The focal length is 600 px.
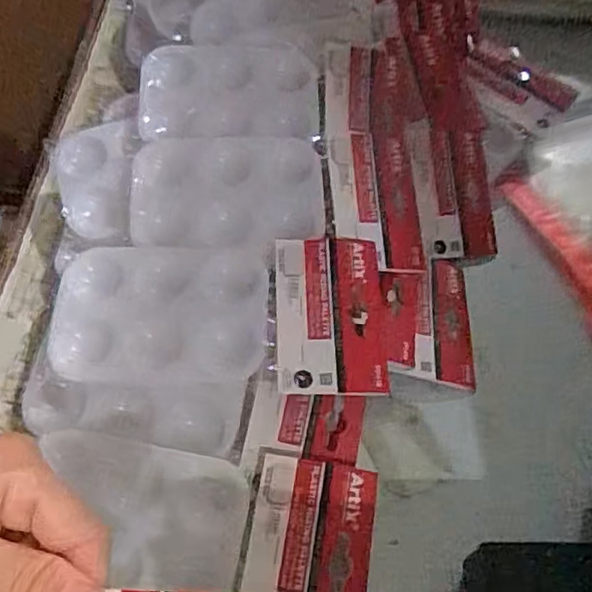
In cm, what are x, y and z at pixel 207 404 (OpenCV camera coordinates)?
(-5.0, 6.2, 34.2)

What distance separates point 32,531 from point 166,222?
8.54 inches

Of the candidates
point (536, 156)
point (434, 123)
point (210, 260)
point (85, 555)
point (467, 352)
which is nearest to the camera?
point (85, 555)

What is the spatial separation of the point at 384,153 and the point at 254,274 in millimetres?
134

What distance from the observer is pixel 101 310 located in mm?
351

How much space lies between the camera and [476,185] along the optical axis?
0.464m

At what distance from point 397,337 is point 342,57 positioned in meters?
0.218

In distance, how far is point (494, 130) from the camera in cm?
48.6

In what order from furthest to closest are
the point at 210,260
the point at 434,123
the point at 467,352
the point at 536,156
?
the point at 536,156 > the point at 434,123 > the point at 467,352 > the point at 210,260

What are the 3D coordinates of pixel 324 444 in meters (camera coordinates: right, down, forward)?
(0.016, 0.085, 0.343)

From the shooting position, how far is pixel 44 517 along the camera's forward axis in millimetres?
204

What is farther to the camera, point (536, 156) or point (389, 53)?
point (536, 156)

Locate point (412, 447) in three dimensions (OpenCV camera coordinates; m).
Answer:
(0.071, 0.093, 0.369)

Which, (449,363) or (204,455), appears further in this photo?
(449,363)

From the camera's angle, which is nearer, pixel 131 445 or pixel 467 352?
pixel 131 445

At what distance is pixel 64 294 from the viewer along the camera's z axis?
1.174 feet

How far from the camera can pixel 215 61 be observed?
426 mm

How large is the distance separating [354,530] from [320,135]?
25.1 cm

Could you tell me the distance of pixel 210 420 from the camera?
0.341 meters

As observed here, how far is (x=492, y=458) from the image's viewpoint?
36.8 centimetres

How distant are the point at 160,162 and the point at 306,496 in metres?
0.231

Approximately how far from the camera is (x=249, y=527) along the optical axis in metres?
0.322

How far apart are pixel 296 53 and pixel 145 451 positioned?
11.34 inches
